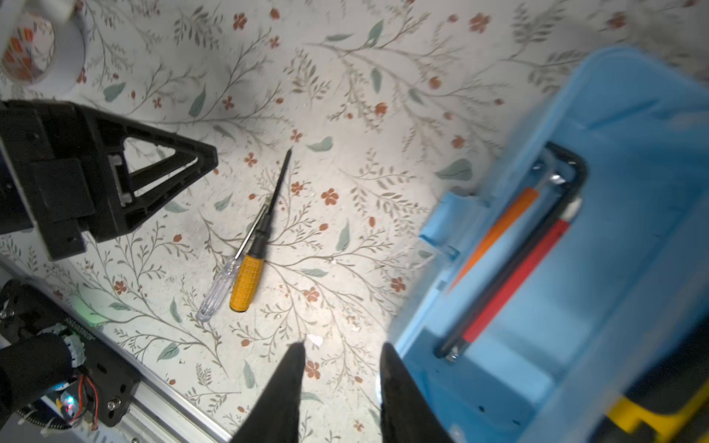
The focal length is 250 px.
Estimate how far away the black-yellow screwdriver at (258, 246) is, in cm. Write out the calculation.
Physical size ≈ 16.2 cm
Edges: (237, 311), (291, 149)
Size in pixels = sqrt((291 - 237)^2 + (311 - 149)^2) = 171 px
Distance from the camera = focal length * physical size / size in pixels = 250 * 16.2 / 171 = 23.7 cm
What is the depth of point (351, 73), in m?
0.244
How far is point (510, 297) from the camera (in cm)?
22.0
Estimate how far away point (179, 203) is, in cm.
27.9
